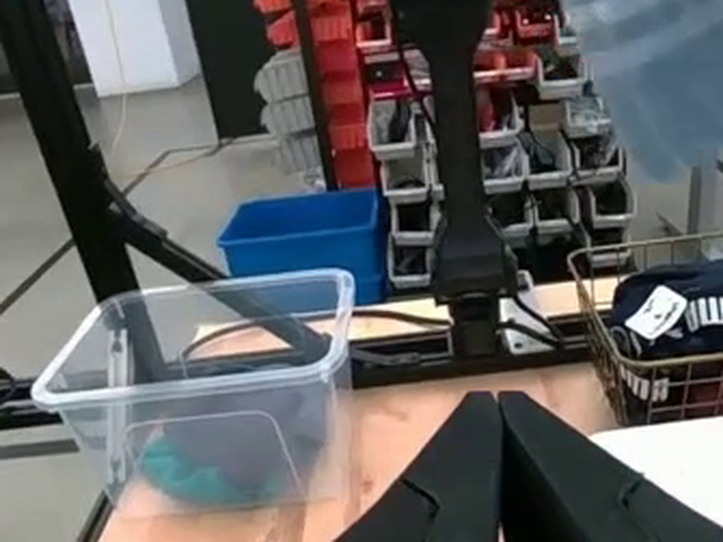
<question>Which is the far one, the spot at pixel (471, 361) or the spot at pixel (329, 160)?</question>
<answer>spot at pixel (329, 160)</answer>
<question>What depth does the camera see the spot at pixel (16, 217) at (m)?</question>
<answer>4.25</answer>
<question>From the camera, how far is the spot at pixel (527, 33) (m)?</question>
<answer>2.14</answer>
<question>In terms of depth, which comes first from the camera: the spot at pixel (316, 156) or the spot at pixel (39, 486)?</question>
<answer>spot at pixel (39, 486)</answer>
